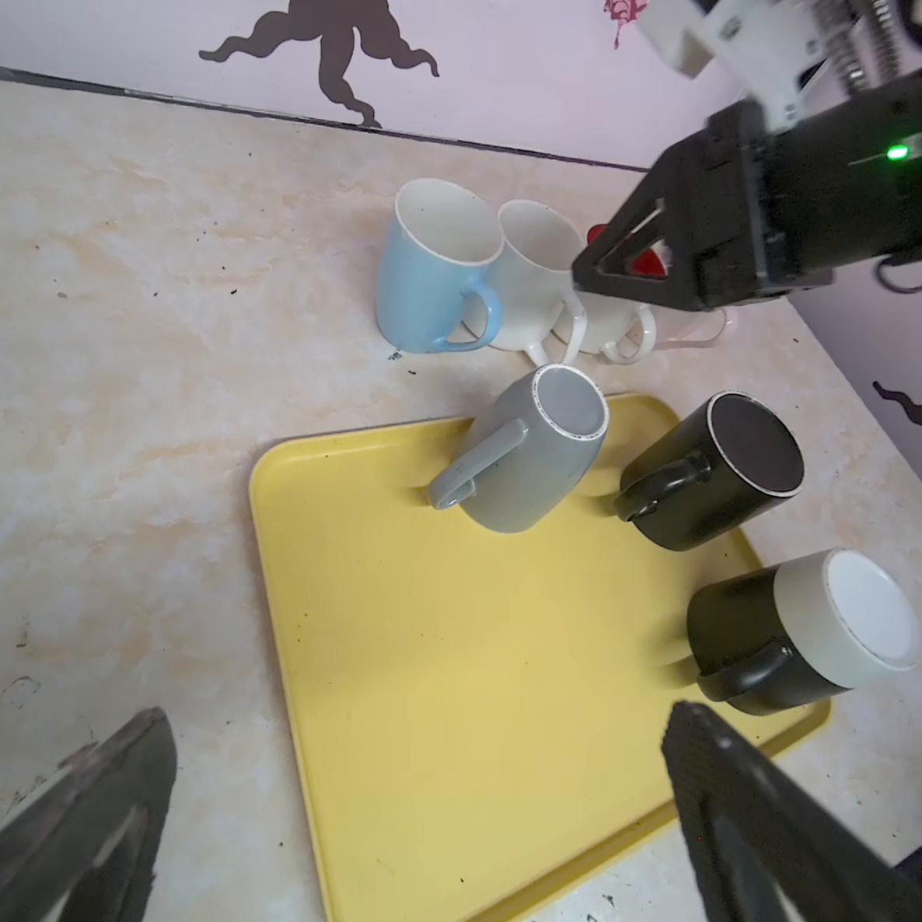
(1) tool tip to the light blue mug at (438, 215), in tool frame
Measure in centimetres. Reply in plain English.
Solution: 1.7 cm to the right, 5.6 cm up and 36.8 cm forward, relative to the hand.
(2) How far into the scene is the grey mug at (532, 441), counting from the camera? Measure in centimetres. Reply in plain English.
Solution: I'd say 30.6 cm.
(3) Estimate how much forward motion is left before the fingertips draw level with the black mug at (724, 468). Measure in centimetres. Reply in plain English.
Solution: Something like 23.6 cm.
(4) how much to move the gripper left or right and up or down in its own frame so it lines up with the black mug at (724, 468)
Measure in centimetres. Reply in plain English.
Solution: The alignment correction needed for the black mug at (724, 468) in the end effector's frame is 20.1 cm to the right and 7.7 cm down.
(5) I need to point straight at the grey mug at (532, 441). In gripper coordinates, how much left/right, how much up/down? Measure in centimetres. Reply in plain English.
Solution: The in-plane displacement from the gripper axis to the grey mug at (532, 441) amounts to 6.8 cm to the right and 4.7 cm down.
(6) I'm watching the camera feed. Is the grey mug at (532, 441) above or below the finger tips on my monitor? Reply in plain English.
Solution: In the 2D image, the grey mug at (532, 441) is above the finger tips.
